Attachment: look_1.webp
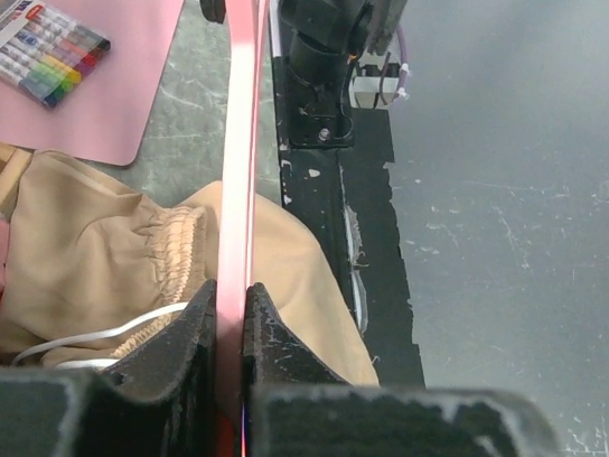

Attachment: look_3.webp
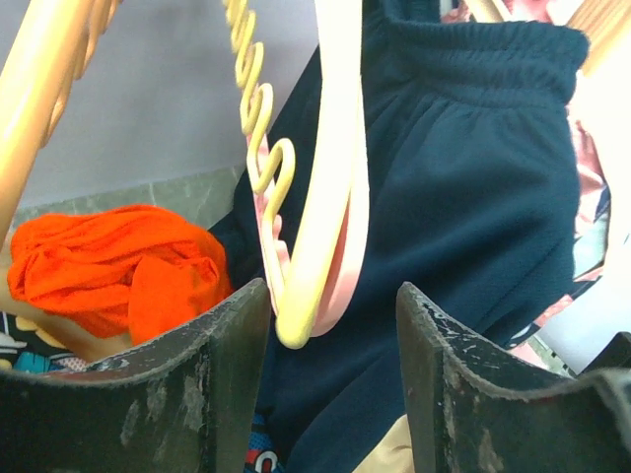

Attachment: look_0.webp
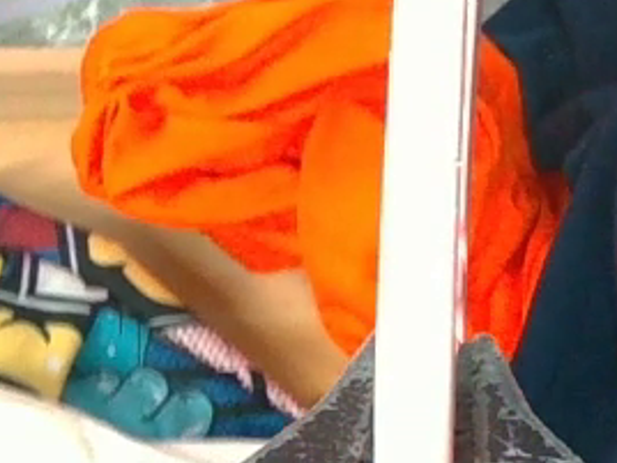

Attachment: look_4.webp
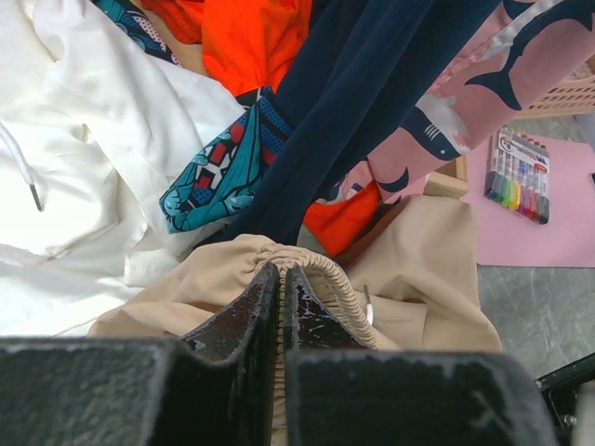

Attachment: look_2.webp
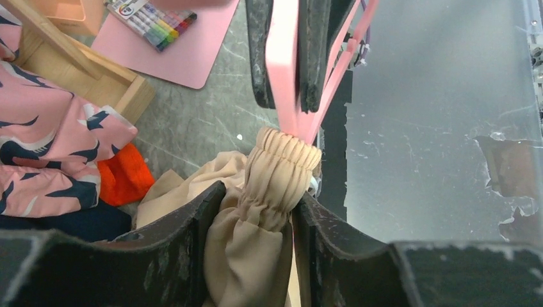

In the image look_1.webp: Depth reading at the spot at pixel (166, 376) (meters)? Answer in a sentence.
I'd estimate 0.076 m.
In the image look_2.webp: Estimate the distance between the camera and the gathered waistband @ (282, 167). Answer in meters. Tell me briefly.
Roughly 0.101 m from the viewpoint.
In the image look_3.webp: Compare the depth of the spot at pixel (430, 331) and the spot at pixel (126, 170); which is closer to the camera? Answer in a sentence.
The spot at pixel (430, 331) is nearer the lens.
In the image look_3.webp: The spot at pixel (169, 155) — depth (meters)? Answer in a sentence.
I'd estimate 0.663 m.
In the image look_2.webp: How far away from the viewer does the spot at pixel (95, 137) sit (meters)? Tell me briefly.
Maybe 0.358 m.
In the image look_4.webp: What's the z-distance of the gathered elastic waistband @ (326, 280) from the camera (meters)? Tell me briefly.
Estimated at 0.161 m.
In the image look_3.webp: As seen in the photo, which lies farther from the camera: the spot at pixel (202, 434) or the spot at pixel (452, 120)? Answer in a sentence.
The spot at pixel (452, 120) is farther.
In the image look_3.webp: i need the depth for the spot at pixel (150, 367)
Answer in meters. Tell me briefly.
Maybe 0.076 m.
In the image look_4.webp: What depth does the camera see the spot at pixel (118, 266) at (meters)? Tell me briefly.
Estimated at 0.349 m.
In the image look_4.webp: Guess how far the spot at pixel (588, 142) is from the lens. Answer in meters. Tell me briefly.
Somewhere near 0.674 m.
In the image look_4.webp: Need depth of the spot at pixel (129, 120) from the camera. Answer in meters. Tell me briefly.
About 0.309 m.
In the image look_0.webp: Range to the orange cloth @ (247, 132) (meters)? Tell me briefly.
0.484 m or so.
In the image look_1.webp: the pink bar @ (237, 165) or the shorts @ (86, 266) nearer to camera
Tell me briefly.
Going with the pink bar.
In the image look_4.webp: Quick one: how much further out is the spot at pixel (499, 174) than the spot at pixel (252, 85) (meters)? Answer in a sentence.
The spot at pixel (499, 174) is farther by 0.127 m.
